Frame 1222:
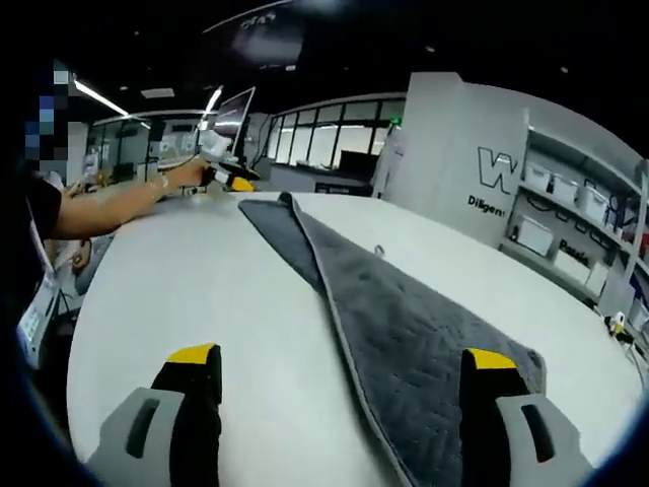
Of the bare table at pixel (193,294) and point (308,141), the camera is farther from point (308,141).
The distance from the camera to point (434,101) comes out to 7 ft.
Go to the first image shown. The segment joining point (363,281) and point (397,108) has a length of 13 ft.
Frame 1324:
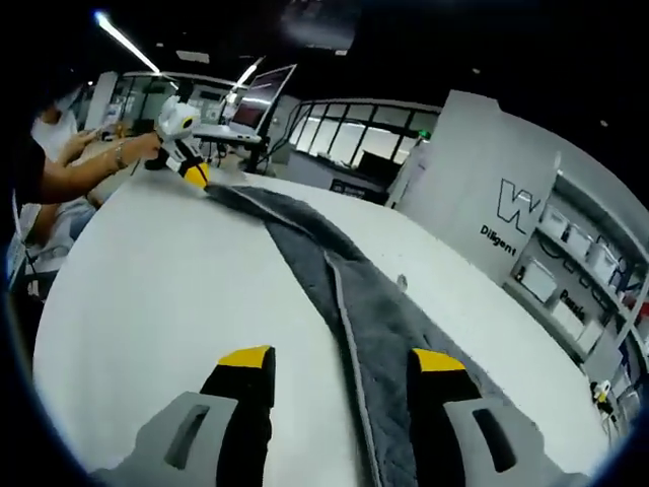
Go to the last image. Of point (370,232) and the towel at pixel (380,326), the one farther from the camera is point (370,232).
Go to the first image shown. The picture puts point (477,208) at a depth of 7 ft.
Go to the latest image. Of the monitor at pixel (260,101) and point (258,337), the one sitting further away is the monitor at pixel (260,101).
